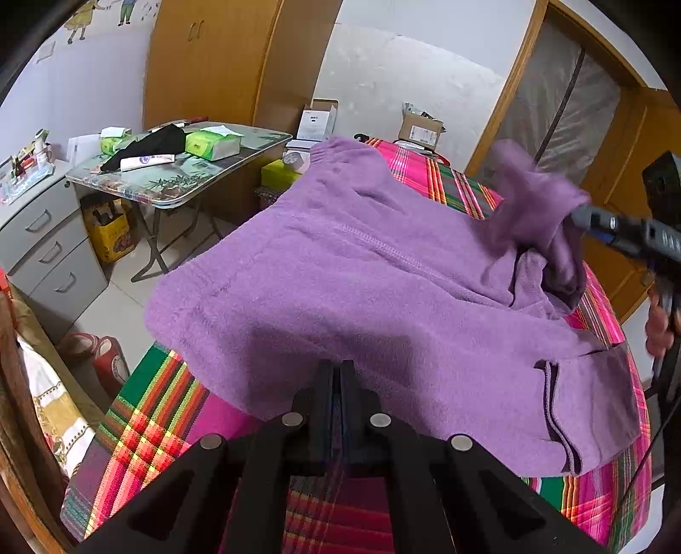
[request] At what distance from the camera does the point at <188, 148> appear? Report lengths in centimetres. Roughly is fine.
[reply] about 53 centimeters
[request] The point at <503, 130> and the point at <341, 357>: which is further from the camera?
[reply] the point at <503, 130>
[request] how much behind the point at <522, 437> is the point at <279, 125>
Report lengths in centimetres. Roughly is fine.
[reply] about 94 centimeters
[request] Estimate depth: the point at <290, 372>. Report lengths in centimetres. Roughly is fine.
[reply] about 12 centimeters
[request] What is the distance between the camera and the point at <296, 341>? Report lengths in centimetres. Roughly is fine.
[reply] about 13 centimeters
